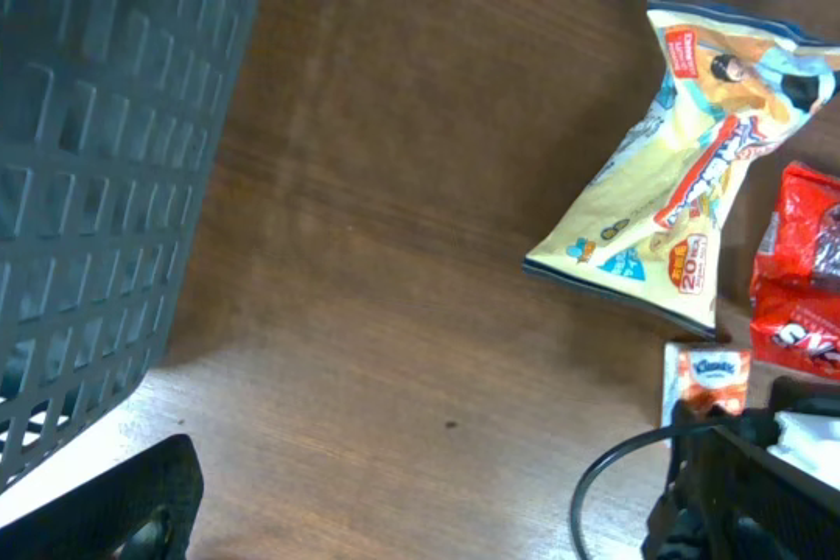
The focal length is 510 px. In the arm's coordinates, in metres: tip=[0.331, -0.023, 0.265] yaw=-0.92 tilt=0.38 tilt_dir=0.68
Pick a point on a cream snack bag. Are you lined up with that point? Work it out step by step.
Cream snack bag: pixel (753, 75)
Spot straight below the gripper: (455, 298)
Gap right in the picture: about 0.158 m
Gap up in the picture: about 0.132 m
Picture right, in the arm's axes = (cos(yaw), sin(yaw)) = (cos(-0.92), sin(-0.92)) = (0.606, -0.796)
Picture up, in the arm's axes = (-sin(yaw), cos(yaw)) = (0.796, 0.606)
Move = gap right * picture right + gap up * picture up = 0.158 * (0.606, -0.796) + 0.132 * (0.796, 0.606) = (0.201, -0.046) m
Goal = tip + move = (0.331, -0.023) + (0.201, -0.046) = (0.532, -0.069) m
Distance to move = sqrt(0.201^2 + (-0.046)^2) = 0.206 m
Lined up (within 0.02 m)? 0.206 >= 0.02, so no
